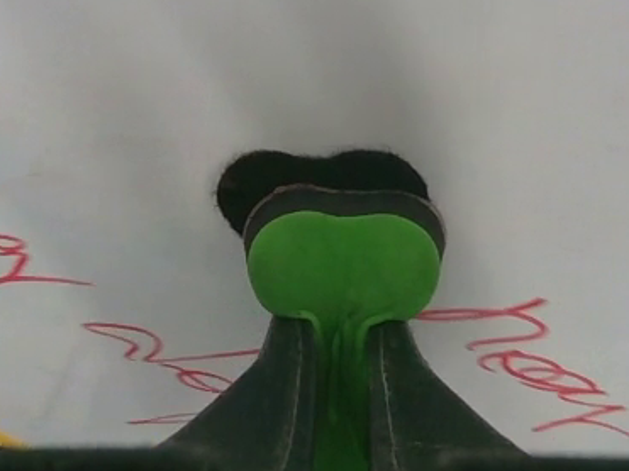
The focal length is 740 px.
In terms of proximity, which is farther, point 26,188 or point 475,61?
point 26,188

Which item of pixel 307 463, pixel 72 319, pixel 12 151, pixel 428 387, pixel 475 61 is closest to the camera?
pixel 307 463

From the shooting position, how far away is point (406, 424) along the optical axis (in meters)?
0.085

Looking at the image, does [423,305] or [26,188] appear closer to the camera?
[423,305]

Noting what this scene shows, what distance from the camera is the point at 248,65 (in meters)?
0.126

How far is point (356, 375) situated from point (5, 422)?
0.144 m

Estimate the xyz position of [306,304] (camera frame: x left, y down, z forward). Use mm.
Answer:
(1, 12, 127)

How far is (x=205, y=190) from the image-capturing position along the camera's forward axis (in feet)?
0.479

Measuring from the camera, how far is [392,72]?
12.3 centimetres

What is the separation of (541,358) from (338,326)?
0.205ft

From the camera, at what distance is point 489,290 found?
15.2 centimetres

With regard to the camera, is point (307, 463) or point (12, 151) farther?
point (12, 151)

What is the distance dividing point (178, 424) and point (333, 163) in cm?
10.6

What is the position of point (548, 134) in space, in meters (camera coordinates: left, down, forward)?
(-0.041, -0.018, 0.125)

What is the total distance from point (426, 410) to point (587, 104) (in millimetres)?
62

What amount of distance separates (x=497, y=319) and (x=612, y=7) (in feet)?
0.239

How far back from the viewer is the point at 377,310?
0.417 feet

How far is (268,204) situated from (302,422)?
2.12 inches

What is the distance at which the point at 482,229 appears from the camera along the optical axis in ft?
0.463

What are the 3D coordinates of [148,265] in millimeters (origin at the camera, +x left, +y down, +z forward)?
(36, 6, 163)

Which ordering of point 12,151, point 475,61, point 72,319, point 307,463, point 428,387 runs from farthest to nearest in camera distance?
point 72,319 > point 12,151 > point 475,61 > point 428,387 > point 307,463

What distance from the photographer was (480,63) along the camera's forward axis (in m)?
0.119

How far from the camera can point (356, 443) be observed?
11.8cm
